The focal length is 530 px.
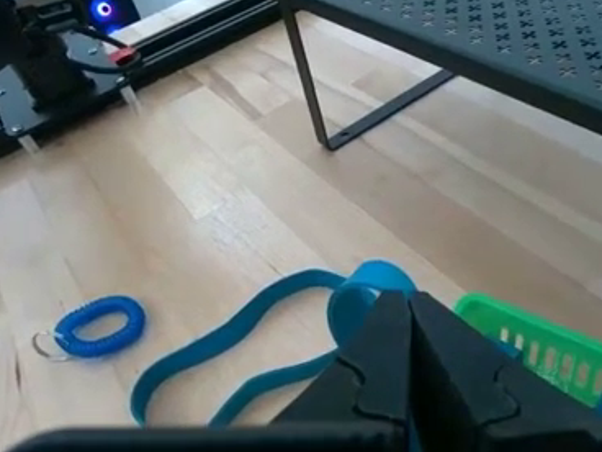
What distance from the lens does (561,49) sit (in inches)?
8.22

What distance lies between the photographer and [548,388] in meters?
0.06

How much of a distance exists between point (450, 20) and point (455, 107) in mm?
185

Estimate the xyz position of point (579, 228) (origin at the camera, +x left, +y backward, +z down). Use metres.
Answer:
(-0.171, -0.309, 0.001)

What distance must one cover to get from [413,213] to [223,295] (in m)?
0.14

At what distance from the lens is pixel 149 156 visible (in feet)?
1.61

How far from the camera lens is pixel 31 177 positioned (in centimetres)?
51.6

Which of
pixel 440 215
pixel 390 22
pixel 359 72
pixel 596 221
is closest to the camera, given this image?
pixel 390 22

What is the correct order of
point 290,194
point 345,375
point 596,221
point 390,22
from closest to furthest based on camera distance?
point 345,375
point 390,22
point 596,221
point 290,194

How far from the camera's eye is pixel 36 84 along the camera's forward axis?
545 millimetres

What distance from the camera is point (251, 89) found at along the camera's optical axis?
532mm

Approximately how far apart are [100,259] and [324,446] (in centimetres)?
40.0

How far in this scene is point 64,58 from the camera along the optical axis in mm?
547

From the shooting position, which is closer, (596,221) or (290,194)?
(596,221)

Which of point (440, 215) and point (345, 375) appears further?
point (440, 215)

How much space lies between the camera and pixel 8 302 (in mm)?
399

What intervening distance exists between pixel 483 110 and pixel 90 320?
1.073 feet

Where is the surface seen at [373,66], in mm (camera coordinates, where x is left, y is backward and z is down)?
(-71, -505, -153)

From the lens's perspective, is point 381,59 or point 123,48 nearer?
point 381,59

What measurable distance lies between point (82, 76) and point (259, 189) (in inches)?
10.58

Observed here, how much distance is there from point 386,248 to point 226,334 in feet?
0.37

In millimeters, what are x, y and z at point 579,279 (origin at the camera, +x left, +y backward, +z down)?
(-158, -285, 30)

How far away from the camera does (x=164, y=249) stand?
0.40 meters
